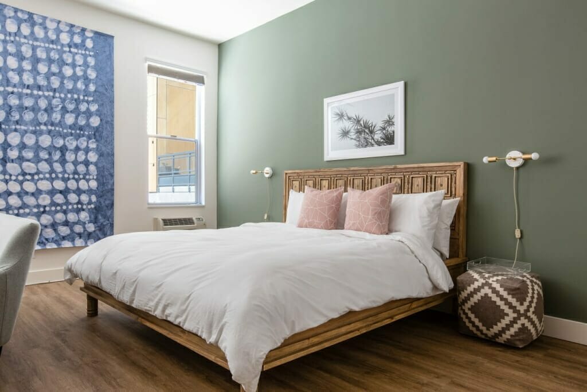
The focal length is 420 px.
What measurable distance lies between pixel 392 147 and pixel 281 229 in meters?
1.23

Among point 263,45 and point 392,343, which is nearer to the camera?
point 392,343

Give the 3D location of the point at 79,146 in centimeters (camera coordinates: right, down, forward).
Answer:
(-225, -53, 442)

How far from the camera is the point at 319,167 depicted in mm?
4379

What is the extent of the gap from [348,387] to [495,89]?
92.1 inches

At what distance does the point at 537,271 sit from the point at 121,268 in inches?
108

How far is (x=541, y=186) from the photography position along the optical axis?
2.83 metres

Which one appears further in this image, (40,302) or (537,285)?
(40,302)

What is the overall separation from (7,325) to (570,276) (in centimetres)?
333

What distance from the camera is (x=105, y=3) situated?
4477mm

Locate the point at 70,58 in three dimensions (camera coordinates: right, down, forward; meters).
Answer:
(-2.33, -1.43, 4.38)

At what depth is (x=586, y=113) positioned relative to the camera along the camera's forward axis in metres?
2.66

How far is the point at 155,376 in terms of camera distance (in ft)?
7.00

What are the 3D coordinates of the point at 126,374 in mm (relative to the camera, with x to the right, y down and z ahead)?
(-853, 913, 2146)

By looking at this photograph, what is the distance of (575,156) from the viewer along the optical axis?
2697 millimetres

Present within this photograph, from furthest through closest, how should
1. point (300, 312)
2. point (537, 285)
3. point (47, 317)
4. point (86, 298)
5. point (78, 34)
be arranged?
point (78, 34) > point (86, 298) > point (47, 317) > point (537, 285) > point (300, 312)

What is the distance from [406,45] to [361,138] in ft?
2.91

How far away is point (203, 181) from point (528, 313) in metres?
4.15

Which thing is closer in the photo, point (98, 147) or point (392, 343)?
point (392, 343)

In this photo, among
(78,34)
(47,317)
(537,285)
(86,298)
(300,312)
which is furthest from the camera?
(78,34)

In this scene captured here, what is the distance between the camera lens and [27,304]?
3.43 meters

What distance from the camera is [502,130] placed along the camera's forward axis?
9.95 ft

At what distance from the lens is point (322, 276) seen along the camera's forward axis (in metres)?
2.09
